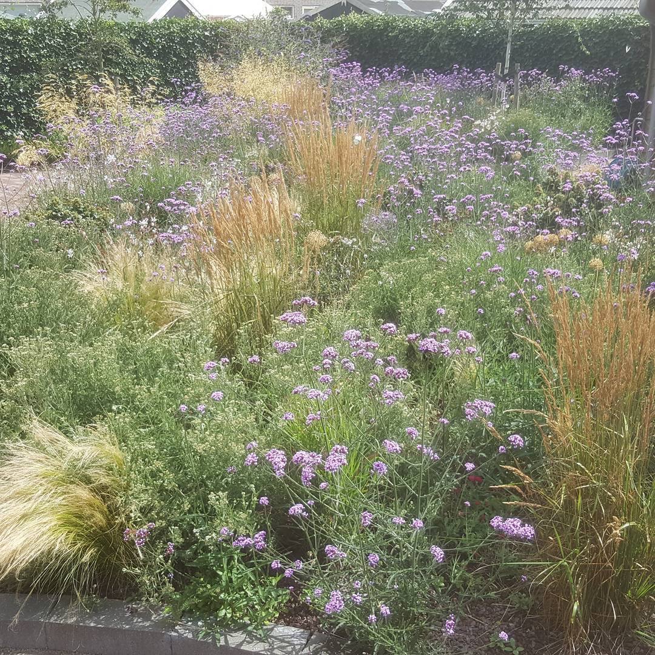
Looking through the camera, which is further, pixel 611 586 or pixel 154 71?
pixel 154 71

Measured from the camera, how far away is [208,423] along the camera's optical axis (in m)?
3.02

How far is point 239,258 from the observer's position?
173 inches

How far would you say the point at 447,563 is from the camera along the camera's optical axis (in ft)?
8.65

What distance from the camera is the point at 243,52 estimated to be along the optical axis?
1565cm

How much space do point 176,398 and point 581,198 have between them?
174 inches

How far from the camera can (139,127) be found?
357 inches

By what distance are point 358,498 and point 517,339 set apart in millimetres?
1689

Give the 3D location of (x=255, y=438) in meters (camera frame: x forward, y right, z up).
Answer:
(2.94, -0.31, -0.47)

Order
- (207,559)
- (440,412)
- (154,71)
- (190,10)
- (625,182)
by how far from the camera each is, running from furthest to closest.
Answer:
1. (190,10)
2. (154,71)
3. (625,182)
4. (440,412)
5. (207,559)

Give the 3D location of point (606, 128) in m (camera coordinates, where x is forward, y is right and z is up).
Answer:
(11.53, 4.68, 3.34)

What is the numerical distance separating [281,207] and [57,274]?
67.1 inches

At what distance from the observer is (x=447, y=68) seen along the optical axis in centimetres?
1761

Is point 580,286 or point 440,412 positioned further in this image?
point 580,286

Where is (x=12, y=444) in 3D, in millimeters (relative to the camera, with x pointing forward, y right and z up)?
(3088, -1418, -528)

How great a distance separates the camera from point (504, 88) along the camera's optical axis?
11.6 m

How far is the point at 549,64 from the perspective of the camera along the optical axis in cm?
1664

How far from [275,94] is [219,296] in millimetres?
6709

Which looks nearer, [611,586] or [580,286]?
[611,586]

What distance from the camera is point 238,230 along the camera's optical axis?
4.41 m

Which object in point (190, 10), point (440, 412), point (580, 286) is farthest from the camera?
point (190, 10)

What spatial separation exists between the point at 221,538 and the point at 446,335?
4.97 feet

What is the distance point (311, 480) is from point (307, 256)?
6.52 ft
